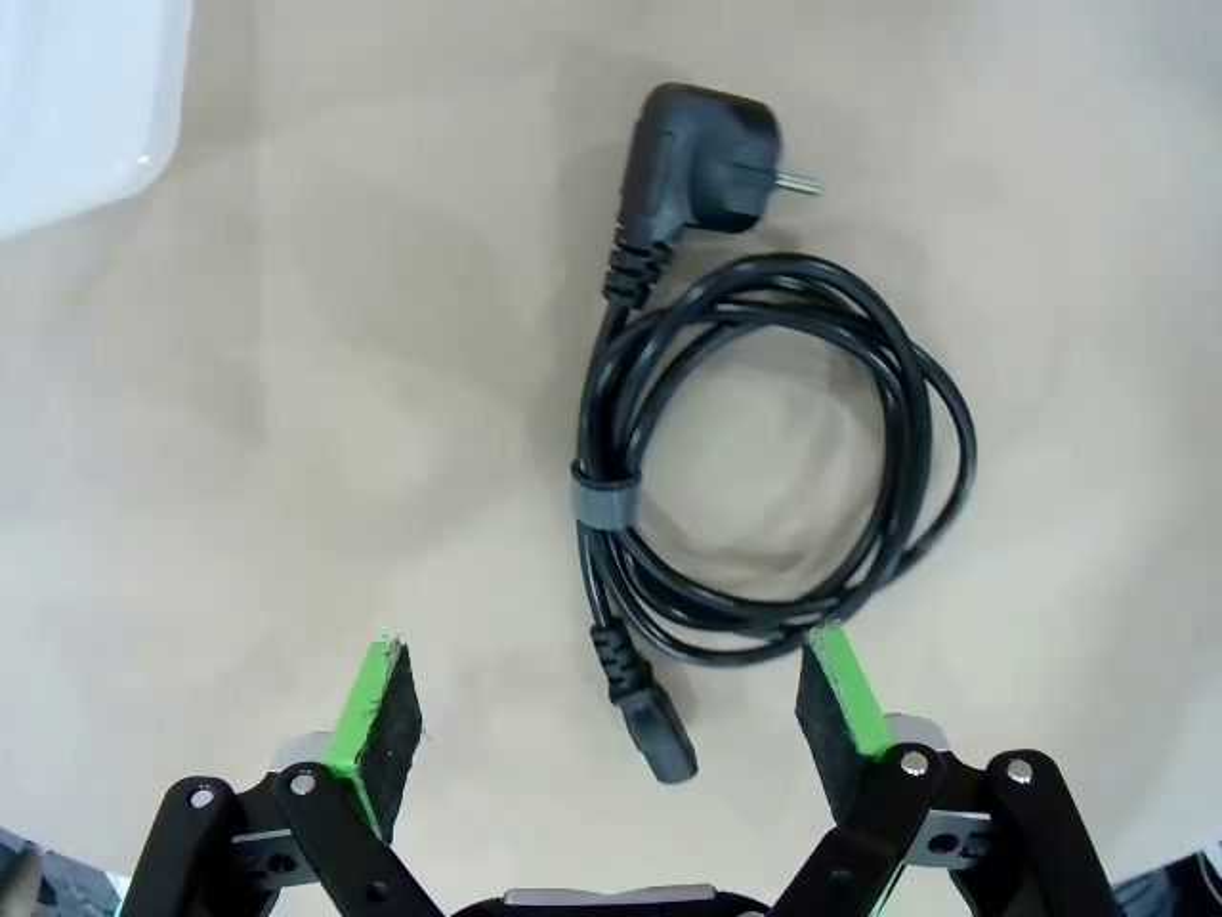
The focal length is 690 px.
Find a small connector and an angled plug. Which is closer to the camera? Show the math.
Small connector: at (659, 734), depth ≈ 22.5 cm
Angled plug: at (705, 157), depth ≈ 15.3 cm
Depths: 15.3 < 22.5
Answer: angled plug
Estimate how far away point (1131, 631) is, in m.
0.252
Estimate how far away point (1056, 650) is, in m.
0.250
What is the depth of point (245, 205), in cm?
17.6
